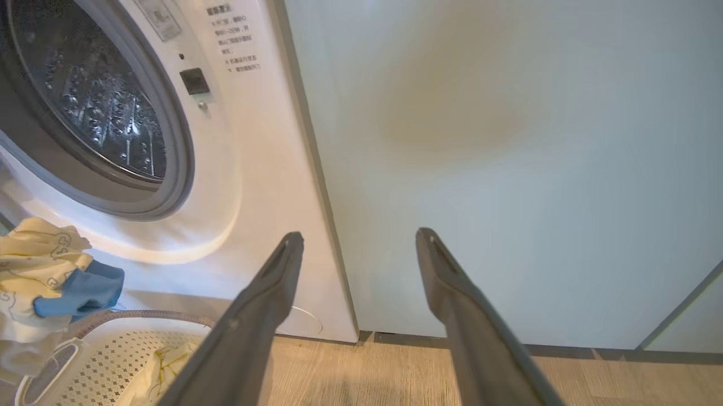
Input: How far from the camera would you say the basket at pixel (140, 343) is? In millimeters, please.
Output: roughly 489 millimeters
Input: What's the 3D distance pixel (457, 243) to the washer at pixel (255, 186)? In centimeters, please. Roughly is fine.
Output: roughly 23 centimeters
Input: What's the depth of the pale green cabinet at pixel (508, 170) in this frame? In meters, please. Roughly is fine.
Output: roughly 0.24 meters
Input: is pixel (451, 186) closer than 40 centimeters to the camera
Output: yes
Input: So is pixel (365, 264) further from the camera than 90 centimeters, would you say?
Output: no
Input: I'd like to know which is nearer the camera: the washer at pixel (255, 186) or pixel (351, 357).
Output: the washer at pixel (255, 186)
